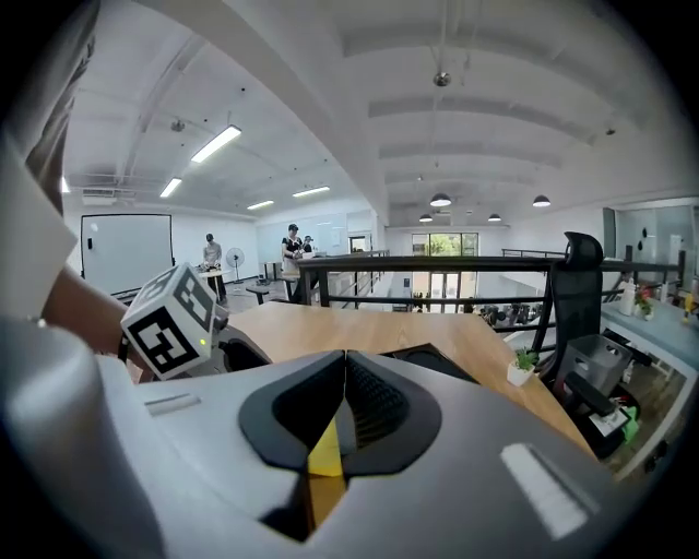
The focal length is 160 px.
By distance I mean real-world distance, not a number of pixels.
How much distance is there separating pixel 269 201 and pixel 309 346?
20.170 feet

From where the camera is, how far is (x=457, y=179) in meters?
4.474

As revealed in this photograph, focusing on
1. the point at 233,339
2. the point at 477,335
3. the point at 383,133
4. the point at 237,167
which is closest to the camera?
the point at 233,339

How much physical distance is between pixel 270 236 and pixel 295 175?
106.08 inches

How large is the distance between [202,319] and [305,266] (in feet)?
2.986

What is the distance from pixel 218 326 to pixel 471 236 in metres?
7.887

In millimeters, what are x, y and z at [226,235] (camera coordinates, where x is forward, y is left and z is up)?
(5677, 4956, 1589)

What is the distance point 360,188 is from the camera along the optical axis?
2807mm

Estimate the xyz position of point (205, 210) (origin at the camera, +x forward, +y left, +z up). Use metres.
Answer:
(4.747, 5.328, 2.396)

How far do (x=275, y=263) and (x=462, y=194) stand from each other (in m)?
7.966

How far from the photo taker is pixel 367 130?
9.780 feet

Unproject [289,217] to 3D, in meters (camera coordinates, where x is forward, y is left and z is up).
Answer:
(6.018, 2.301, 2.210)

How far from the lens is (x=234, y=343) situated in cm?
19.6

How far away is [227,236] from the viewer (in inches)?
225.26

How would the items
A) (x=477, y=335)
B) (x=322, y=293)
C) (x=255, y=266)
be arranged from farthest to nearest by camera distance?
1. (x=255, y=266)
2. (x=322, y=293)
3. (x=477, y=335)

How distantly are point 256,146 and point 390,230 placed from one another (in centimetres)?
538.4

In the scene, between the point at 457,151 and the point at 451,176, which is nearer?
the point at 457,151

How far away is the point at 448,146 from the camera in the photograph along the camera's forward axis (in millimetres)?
3304

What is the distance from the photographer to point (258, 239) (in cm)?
649.0

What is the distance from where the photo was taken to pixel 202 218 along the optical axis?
4826 millimetres

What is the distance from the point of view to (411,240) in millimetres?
6357

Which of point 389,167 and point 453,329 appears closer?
point 453,329

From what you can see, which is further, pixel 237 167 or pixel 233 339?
pixel 237 167
